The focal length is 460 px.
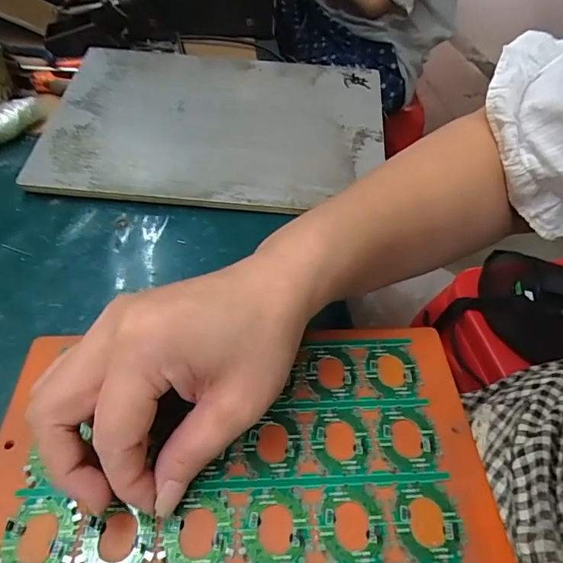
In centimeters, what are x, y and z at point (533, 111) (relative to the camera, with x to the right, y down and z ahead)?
(14.4, -9.7, 26.4)

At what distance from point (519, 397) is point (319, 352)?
0.160 meters

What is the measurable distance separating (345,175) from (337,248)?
182 mm

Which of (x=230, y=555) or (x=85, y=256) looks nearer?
(x=230, y=555)

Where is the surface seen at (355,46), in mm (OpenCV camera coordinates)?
(157, -497, 976)

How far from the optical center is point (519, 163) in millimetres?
275

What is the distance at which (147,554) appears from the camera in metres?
0.197

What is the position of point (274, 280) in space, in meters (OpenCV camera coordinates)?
(-0.003, -0.001, 0.208)

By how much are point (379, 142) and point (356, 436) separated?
0.924 ft

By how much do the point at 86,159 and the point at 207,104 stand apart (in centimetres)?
12.7

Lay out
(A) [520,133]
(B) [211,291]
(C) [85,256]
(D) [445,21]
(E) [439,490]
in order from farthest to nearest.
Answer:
1. (D) [445,21]
2. (C) [85,256]
3. (A) [520,133]
4. (E) [439,490]
5. (B) [211,291]

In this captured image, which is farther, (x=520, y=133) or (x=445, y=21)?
(x=445, y=21)

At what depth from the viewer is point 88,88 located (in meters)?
0.455

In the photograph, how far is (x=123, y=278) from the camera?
32.7 cm

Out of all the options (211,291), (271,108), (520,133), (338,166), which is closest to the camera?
(211,291)

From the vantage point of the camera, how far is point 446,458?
0.229 metres

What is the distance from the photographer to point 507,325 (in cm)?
65.3

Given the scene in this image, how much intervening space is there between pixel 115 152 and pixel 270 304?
275 mm

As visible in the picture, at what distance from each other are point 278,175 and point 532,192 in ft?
0.633

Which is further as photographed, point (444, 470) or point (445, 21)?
point (445, 21)

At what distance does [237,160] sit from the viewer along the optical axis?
402mm

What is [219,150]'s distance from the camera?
412 mm

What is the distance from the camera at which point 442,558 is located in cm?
19.8
